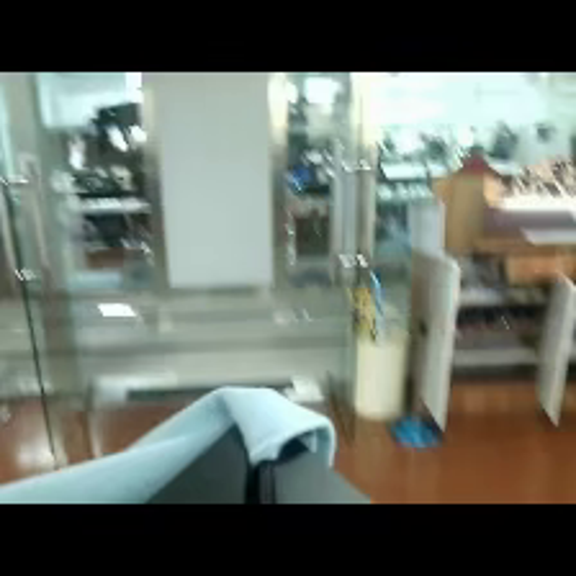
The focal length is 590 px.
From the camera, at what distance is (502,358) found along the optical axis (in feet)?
5.460

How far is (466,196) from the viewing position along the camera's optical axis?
155.9 centimetres

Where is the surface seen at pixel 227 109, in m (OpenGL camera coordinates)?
(-0.057, 0.538, -1.503)

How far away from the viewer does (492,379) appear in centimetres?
169.6

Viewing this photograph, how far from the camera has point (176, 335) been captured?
5.654ft

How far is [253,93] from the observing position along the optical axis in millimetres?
1490

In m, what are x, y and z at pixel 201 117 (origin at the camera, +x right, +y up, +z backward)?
(-0.124, 0.521, -1.511)

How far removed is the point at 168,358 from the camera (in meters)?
1.738

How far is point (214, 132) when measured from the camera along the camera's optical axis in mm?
1522

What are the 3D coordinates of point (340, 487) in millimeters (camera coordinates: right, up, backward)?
(21, -39, -138)

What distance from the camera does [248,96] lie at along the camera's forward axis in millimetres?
1492

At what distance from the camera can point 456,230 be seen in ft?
5.183
